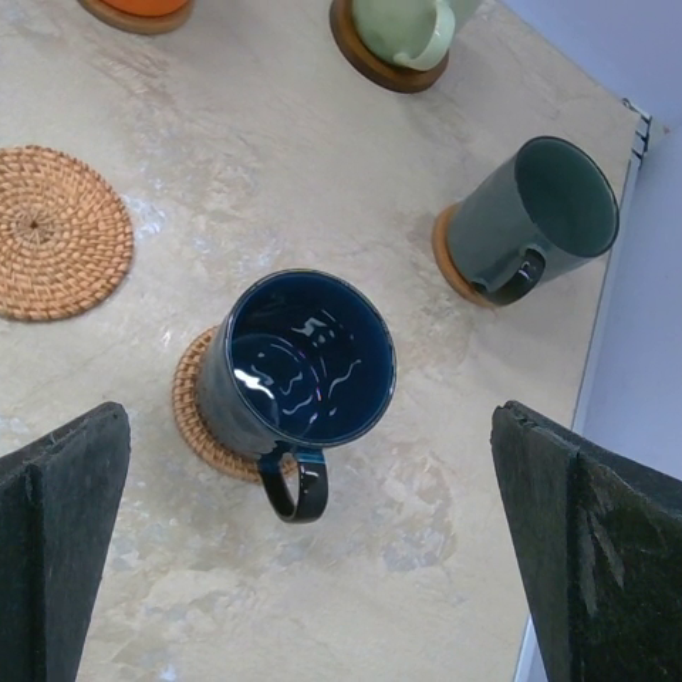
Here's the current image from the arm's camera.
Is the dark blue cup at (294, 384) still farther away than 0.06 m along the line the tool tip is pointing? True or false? True
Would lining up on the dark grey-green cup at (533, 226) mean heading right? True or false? True
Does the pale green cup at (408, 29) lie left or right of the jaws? Right
